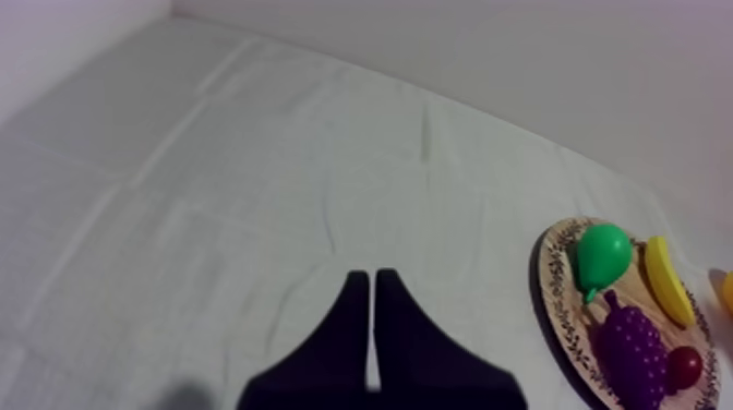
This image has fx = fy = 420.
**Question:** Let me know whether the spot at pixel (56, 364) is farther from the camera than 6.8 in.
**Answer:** Yep.

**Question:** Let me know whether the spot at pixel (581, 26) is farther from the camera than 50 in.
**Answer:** Nope.

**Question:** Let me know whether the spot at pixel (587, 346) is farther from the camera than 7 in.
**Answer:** Yep.

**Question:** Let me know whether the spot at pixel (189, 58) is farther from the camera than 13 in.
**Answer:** Yep.

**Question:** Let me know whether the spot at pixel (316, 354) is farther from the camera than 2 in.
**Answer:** Yep.

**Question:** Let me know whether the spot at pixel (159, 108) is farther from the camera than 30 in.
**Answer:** Nope.

